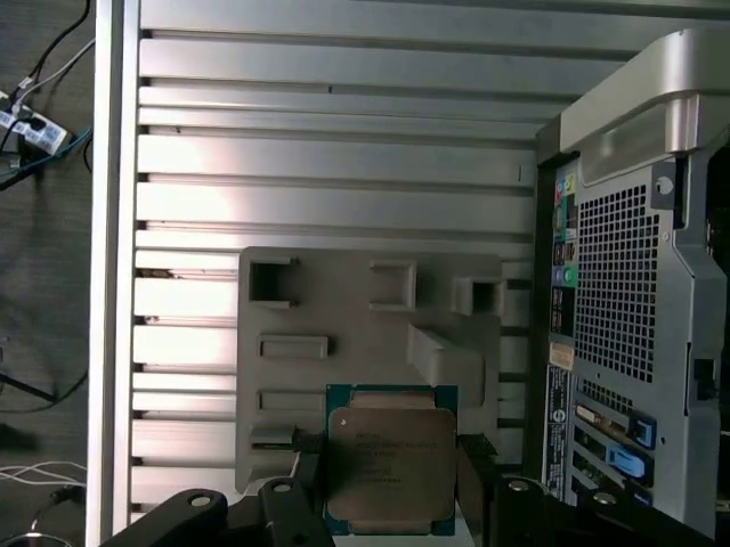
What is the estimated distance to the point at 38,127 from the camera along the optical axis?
3.779 feet

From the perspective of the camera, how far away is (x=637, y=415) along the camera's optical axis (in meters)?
0.252

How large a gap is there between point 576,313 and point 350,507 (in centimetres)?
24.5

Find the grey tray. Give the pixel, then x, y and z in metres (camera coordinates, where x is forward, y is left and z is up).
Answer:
(342, 308), at (0.372, 0.018, -0.024)

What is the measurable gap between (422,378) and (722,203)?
0.939 ft

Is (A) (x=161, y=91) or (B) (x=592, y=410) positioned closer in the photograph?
(B) (x=592, y=410)

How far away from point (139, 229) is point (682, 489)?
1.334 feet

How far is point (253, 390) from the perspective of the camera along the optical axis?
370 mm

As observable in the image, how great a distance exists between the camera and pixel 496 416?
0.379 m

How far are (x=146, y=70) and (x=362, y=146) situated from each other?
19.0 centimetres

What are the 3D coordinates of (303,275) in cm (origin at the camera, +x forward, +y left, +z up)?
(37.1, 5.0, 0.3)

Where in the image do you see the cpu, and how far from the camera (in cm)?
[391,458], 14.4 cm

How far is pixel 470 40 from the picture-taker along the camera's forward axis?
1.238 feet

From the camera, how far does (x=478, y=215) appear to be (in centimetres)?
38.1

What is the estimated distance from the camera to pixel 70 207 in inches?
46.40

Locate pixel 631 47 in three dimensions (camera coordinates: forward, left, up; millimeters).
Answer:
(380, -227, 198)

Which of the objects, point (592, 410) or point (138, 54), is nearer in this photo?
point (592, 410)

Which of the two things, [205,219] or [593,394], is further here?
[205,219]

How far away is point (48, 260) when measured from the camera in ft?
3.877
